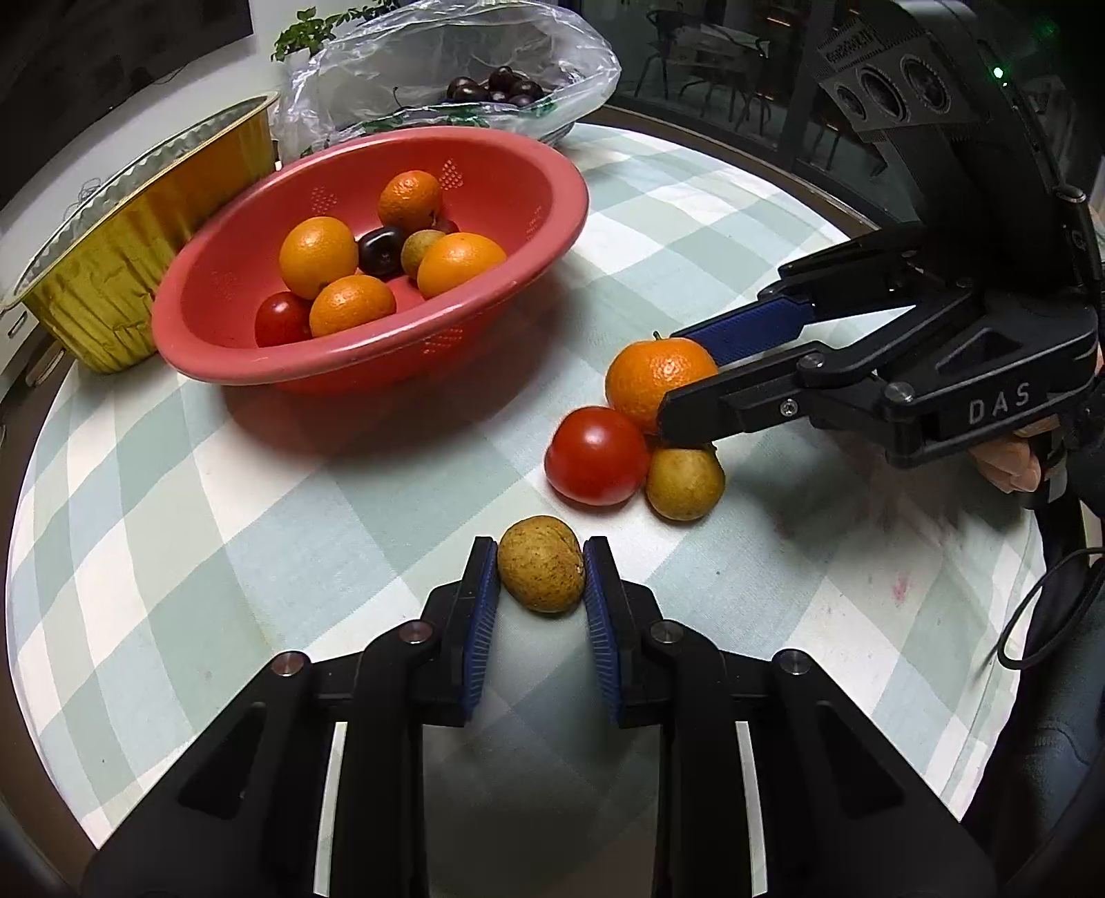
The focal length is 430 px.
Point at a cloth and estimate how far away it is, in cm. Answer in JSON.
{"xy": [415, 484], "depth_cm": 14.3}
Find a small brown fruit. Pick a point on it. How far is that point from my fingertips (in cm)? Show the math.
Where the fingertips would meet: pixel (538, 553), depth ≈ 13.1 cm
Small brown fruit: pixel (541, 565), depth ≈ 10.5 cm
Ahead = object depth - fingertip depth = 10.5 - 13.1 = -2.6 cm
Right of the fingertips ≈ 0.1 cm
Down from the fingertips ≈ -0.4 cm
Distance = sqrt(ahead^2 + right^2 + down^2) = sqrt((-2.6)^2 + 0.1^2 + (-0.4)^2) = 2.6 cm
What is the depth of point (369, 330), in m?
0.104
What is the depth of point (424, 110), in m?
0.196
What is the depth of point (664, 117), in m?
1.711
